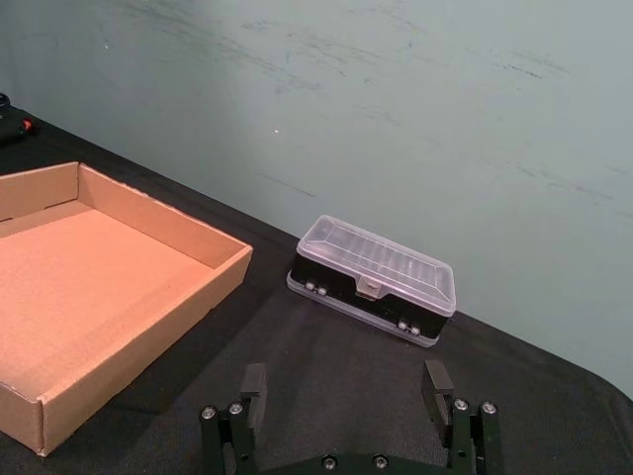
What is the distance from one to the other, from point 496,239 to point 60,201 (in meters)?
0.62

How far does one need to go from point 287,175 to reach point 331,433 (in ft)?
1.82

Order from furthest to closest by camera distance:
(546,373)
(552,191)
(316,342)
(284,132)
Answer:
(284,132) > (552,191) > (546,373) > (316,342)

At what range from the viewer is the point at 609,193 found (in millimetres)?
574

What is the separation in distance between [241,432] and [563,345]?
0.73m

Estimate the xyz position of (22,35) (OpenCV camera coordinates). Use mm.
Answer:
(-639, -443, 842)

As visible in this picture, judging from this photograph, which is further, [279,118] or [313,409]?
[279,118]

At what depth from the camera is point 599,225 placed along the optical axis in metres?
0.59

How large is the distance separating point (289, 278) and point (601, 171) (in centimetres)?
50.5

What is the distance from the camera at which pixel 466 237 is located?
672 mm

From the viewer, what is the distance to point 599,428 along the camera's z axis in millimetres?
348

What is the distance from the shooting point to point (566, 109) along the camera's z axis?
557mm

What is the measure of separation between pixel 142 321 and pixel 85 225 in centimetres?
13.9

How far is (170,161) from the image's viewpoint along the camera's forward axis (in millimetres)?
829

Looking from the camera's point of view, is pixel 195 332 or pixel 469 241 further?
pixel 469 241

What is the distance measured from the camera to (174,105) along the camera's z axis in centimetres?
77.6

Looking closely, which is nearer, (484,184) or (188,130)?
(484,184)

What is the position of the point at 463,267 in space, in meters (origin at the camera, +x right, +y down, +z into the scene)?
(0.264, 0.052, 0.694)

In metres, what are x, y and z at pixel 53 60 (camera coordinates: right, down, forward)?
(-0.568, -0.386, 0.838)

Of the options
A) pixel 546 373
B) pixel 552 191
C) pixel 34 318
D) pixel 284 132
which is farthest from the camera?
pixel 284 132

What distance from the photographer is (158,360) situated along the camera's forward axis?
26.1cm

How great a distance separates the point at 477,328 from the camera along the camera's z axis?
423 millimetres

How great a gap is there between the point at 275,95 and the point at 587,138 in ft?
1.64
